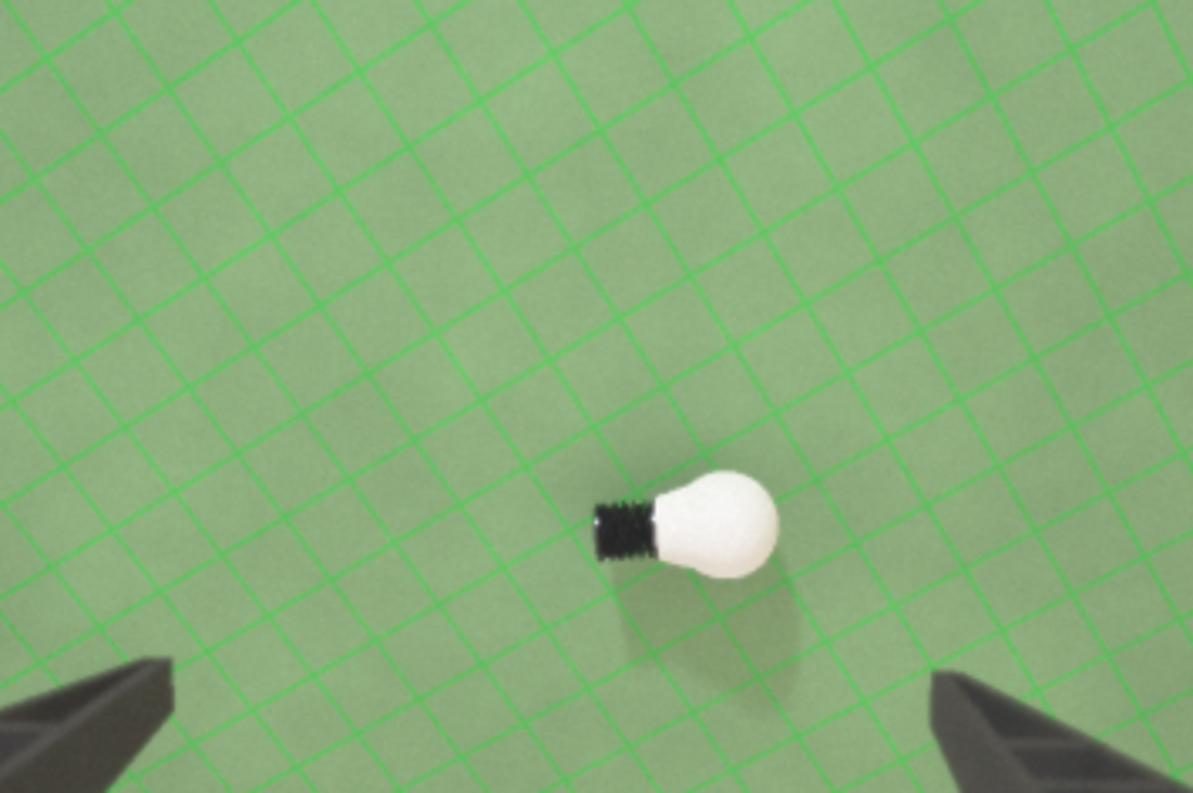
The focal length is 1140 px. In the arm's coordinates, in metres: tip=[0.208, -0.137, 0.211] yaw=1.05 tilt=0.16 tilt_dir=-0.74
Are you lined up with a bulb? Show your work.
Bulb: at (693, 525)
Spot straight below the gripper: (632, 349)
Gap right in the picture ≈ 0.015 m
Gap up in the picture ≈ -0.034 m
Picture right, in the arm's axes = (cos(yaw), sin(yaw)) = (cos(1.05), sin(1.05)) = (0.498, 0.867)
Picture up, in the arm's axes = (-sin(yaw), cos(yaw)) = (-0.867, 0.498)
Move = gap right · picture right + gap up · picture up = 0.015 · (0.498, 0.867) + (-0.034) · (-0.867, 0.498) = (0.037, -0.004) m
Goal = tip + move = (0.208, -0.137) + (0.037, -0.004) = (0.245, -0.141) m
Distance to move = √(0.037² + (-0.004)²) = 0.037 m
Lined up (within 0.02 m)? 0.037 ≥ 0.02, so no
